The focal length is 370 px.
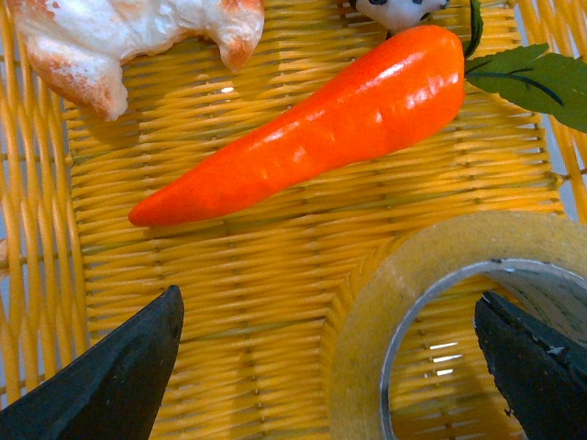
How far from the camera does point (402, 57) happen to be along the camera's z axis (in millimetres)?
127

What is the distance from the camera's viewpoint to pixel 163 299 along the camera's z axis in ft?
0.30

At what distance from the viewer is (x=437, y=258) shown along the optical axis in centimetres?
10.5

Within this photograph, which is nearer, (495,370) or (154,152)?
(495,370)

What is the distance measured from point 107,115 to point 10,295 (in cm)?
7.6

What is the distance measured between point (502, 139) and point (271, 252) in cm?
11.3

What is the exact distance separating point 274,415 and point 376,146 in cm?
11.4

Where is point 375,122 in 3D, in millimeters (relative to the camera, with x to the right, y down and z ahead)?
(30, -37, 131)

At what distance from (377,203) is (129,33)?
0.12 metres

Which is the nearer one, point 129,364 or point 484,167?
point 129,364

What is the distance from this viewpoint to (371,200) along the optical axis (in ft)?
0.52

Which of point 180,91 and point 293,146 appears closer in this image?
point 293,146

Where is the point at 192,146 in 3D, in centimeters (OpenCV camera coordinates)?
(-4.4, -3.5, 16.0)

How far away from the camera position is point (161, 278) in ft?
0.50

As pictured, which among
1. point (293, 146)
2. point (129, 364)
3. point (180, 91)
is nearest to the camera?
point (129, 364)

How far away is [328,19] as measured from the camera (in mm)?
168

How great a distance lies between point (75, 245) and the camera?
15.2 cm

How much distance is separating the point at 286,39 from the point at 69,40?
88mm

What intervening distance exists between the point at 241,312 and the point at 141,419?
75 mm

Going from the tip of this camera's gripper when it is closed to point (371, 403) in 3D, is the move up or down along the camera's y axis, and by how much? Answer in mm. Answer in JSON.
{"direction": "down", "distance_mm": 28}

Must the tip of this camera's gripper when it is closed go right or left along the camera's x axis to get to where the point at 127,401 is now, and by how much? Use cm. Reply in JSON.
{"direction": "left", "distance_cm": 4.3}

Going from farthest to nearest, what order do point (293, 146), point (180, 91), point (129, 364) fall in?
point (180, 91)
point (293, 146)
point (129, 364)

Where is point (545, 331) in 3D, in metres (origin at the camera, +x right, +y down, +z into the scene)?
(0.056, 0.024, 0.081)

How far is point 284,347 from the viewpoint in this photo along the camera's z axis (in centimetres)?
15.0

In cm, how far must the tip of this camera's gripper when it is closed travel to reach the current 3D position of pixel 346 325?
0.9

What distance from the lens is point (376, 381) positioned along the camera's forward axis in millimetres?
100

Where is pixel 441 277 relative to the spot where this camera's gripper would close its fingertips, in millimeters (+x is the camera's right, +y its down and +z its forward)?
(33, -7, 2)
